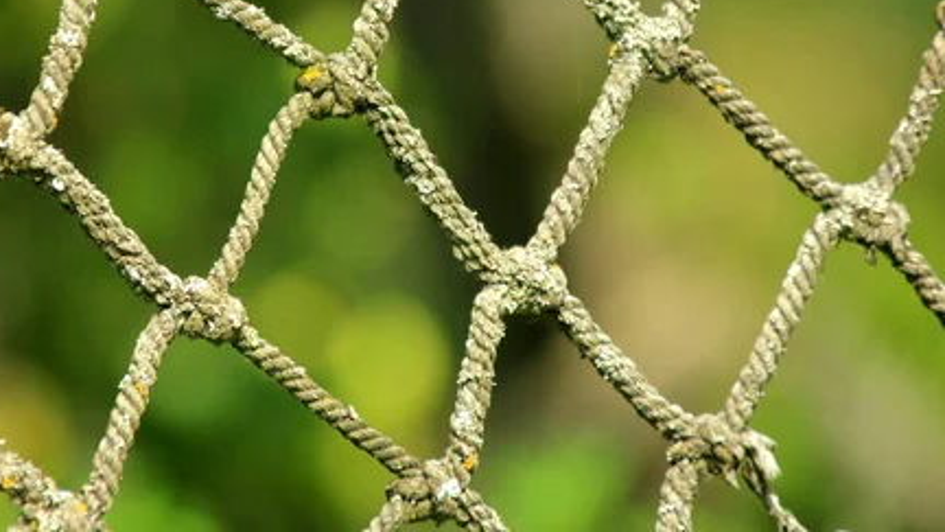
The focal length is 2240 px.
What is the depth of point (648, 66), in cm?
37.7
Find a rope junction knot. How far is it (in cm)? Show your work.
Location: (729, 452)
Edge pixels: (683, 436), (779, 471)
Size in the image = sqrt((779 - 683)**2 + (471 - 436)**2) = 102 px
True size ~ 1.7 cm
Depth = focal length * true size / size in the image = 2240 * 1.7 / 102 = 37.3 cm
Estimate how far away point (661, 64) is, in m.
0.376
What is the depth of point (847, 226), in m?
0.384
